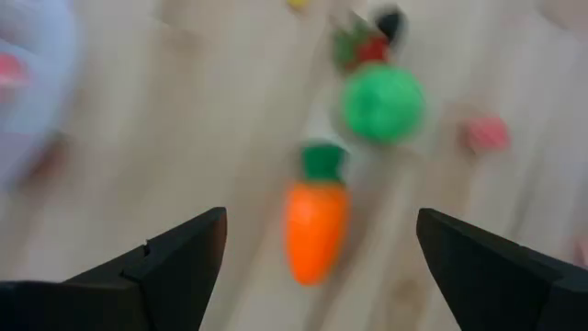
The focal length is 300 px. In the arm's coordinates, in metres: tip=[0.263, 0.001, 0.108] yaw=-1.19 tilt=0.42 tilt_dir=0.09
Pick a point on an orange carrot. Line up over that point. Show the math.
Orange carrot: at (317, 206)
Spot straight below the gripper: (297, 205)
Gap right in the image ≈ 0.011 m
Gap up in the image ≈ 0.000 m
Image right, in the arm's axes = (cos(yaw), sin(yaw)) = (cos(-1.19), sin(-1.19)) = (0.372, -0.928)
Image up, in the arm's axes = (-sin(yaw), cos(yaw)) = (0.928, 0.372)
Move = gap right * image right + gap up * image up = 0.011 * (0.372, -0.928) + 0.000 * (0.928, 0.372) = (0.004, -0.010) m
New position = tip + move = (0.263, 0.001) + (0.004, -0.010) = (0.267, -0.009) m
Length of the move = sqrt(0.004^2 + (-0.010)^2) = 0.011 m
Already lined up (within 0.02 m)? 0.011 < 0.02, so yes
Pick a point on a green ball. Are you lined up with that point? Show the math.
Green ball: at (382, 91)
Spot straight below the gripper: (297, 205)
Gap right in the image ≈ 0.052 m
Gap up in the image ≈ 0.071 m
Image right, in the arm's axes = (cos(yaw), sin(yaw)) = (cos(-1.19), sin(-1.19)) = (0.372, -0.928)
Image up, in the arm's axes = (-sin(yaw), cos(yaw)) = (0.928, 0.372)
Move = gap right * image right + gap up * image up = 0.052 * (0.372, -0.928) + 0.071 * (0.928, 0.372) = (0.085, -0.022) m
New position = tip + move = (0.263, 0.001) + (0.085, -0.022) = (0.348, -0.021) m
Length of the move = sqrt(0.085^2 + (-0.022)^2) = 0.088 m
Lined up (within 0.02 m)? 0.088 >= 0.02, so no
